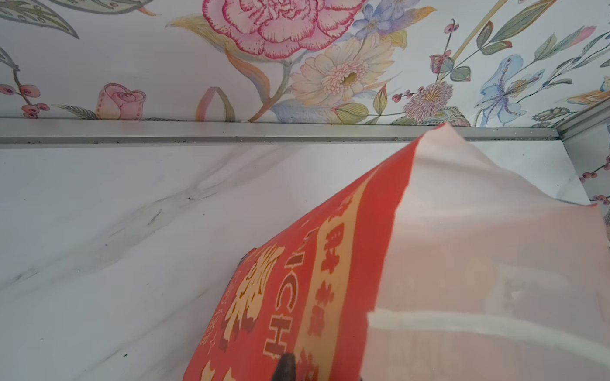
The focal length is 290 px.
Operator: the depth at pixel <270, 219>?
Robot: Somewhere near 36.8 cm.
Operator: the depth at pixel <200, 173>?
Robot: Somewhere near 36.1 cm.
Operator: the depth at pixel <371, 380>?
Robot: Somewhere near 17.3 cm.
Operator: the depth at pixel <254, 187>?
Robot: Somewhere near 37.6 cm.
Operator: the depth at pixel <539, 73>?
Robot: Somewhere near 50.8 cm.
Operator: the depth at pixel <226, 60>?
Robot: Somewhere near 33.6 cm.
